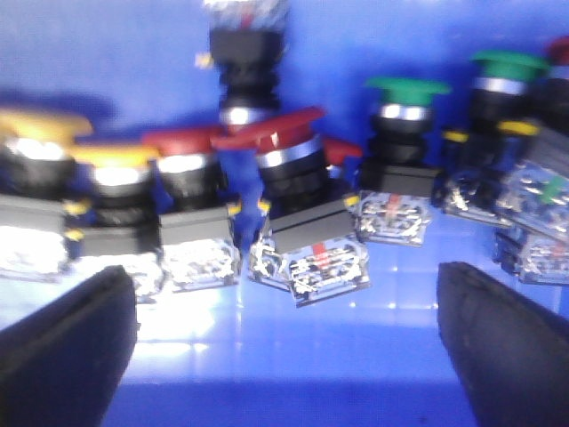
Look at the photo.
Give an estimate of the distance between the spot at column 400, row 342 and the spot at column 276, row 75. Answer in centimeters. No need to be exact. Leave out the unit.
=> 15
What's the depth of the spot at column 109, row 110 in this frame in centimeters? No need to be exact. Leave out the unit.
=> 21
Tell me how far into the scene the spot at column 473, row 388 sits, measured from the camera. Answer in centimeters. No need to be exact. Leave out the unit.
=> 9
